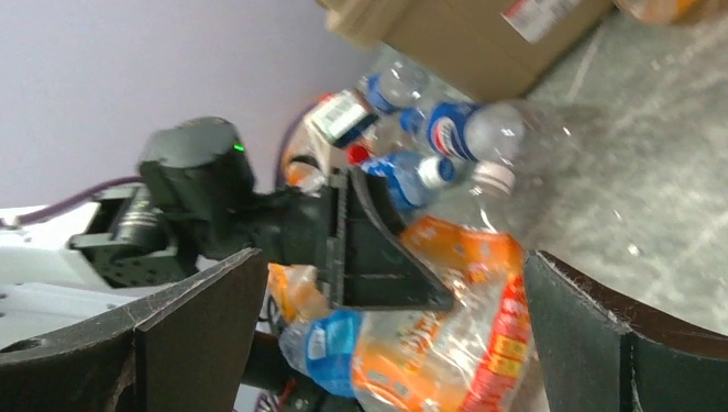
The camera sees the spot at pixel column 305, row 247 at a depth of thirty-six centimetres.
The spot at pixel column 495, row 45 lies at roughly forty centimetres from the camera.
The direct distance between the spot at pixel column 495, row 45 and the spot at pixel column 651, row 303 works out to twenty-four centimetres.
The spot at pixel column 450, row 28 lies at roughly thirty-eight centimetres from the camera.
Measured point to point, the spot at pixel column 441, row 193 and the spot at pixel column 450, row 28 are seventeen centimetres apart.
In the real scene, the spot at pixel column 305, row 247 and the spot at pixel column 58, row 316 are separated by twenty-nine centimetres, point to point.
The camera is separated from the spot at pixel column 441, row 193 by fifty centimetres.
Along the camera's viewing axis, the spot at pixel column 315, row 6 is eighty-two centimetres out.
